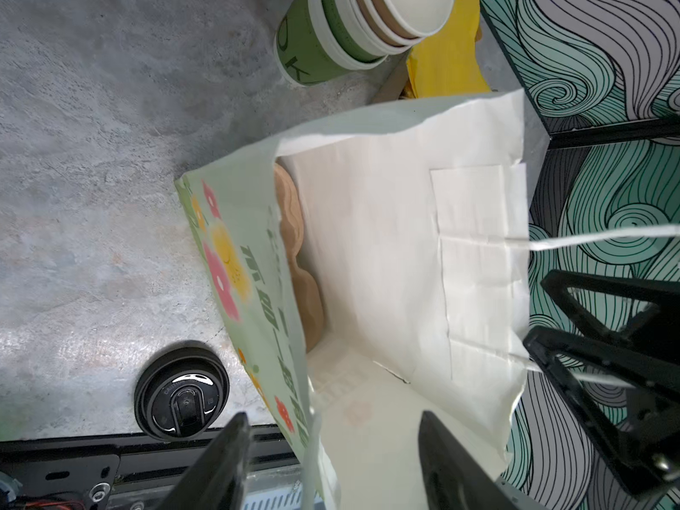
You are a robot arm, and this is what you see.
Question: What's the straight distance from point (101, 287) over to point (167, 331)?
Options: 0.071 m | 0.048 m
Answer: 0.071 m

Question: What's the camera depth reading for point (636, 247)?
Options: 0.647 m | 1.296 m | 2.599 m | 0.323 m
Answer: 0.647 m

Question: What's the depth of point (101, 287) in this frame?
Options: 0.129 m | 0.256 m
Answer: 0.256 m

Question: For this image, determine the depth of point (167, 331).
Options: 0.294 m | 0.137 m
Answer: 0.294 m

